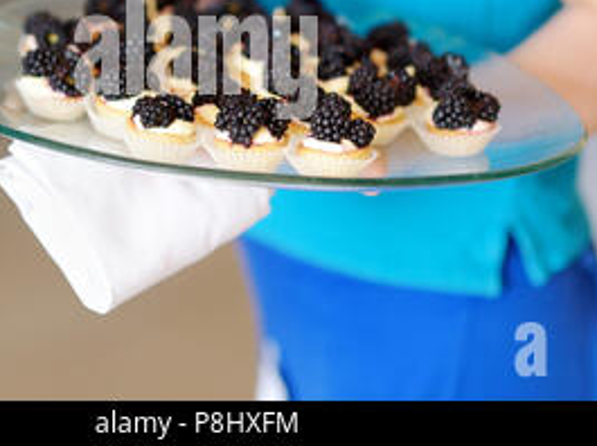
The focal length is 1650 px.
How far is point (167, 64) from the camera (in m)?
1.185
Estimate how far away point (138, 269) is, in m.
0.969
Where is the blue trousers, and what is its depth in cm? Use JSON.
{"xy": [440, 334], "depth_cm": 121.8}
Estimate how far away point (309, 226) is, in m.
1.255
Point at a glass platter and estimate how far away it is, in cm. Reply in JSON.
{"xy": [399, 163], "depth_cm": 104.2}
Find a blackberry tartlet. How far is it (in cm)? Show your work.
Pixel: (334, 140)
Opposite edges: (318, 174), (350, 104)
Span in pixels = sqrt((350 - 318)^2 + (174 - 104)^2) = 77 px
Real span ≈ 4.9 cm
Depth = focal length * real span / span in pixels = 1650 * 4.9 / 77 = 105.0 cm
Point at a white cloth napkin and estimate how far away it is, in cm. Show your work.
Pixel: (122, 219)
Opposite edges: (5, 192), (266, 215)
Span in pixels = sqrt((266 - 5)^2 + (215 - 192)^2) = 262 px
Real span ≈ 15.6 cm
Depth = focal length * real span / span in pixels = 1650 * 15.6 / 262 = 98.2 cm
